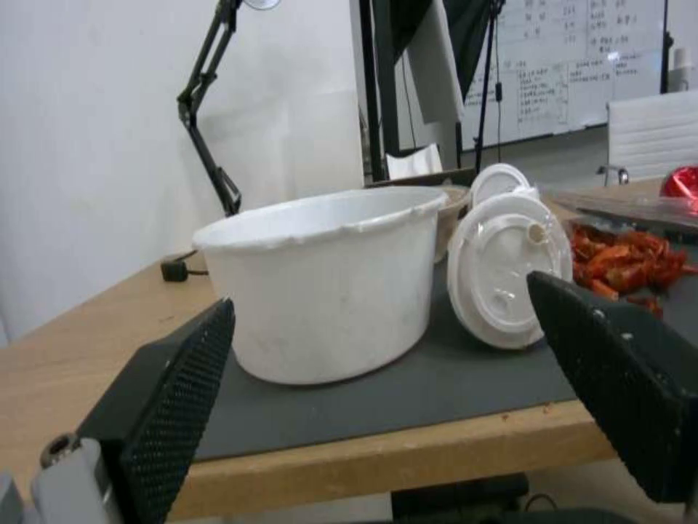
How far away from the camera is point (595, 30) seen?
2442 millimetres

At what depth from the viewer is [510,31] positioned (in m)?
2.420

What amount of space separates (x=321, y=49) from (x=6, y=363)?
0.654 metres

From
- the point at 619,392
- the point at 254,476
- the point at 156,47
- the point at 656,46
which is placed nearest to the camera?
the point at 619,392

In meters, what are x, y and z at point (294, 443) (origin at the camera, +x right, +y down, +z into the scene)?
(-0.033, 0.079, 0.212)

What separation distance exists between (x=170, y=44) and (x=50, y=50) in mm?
258

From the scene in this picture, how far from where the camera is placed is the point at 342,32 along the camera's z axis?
0.754 m

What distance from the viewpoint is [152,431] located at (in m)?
0.070

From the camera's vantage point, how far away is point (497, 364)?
0.829 ft

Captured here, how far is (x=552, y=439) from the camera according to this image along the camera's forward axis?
0.199m

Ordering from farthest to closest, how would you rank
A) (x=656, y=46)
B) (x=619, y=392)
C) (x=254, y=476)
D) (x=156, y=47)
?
(x=656, y=46), (x=156, y=47), (x=254, y=476), (x=619, y=392)

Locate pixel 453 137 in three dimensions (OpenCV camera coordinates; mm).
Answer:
(762, -724, 2619)

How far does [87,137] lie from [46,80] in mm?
115

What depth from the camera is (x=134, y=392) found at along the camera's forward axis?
2.92 inches

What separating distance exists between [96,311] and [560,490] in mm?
1295

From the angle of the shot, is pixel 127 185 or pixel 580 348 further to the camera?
pixel 127 185

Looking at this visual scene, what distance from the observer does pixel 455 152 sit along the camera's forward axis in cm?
260.7

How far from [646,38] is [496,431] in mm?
3296

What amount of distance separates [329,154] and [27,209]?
71.4cm

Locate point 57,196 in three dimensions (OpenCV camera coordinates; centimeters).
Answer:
(-68.2, -12.4, 81.2)

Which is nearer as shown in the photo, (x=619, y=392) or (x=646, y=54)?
(x=619, y=392)

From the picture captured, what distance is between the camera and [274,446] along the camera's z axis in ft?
0.693

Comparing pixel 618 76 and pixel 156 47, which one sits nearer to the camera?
pixel 156 47
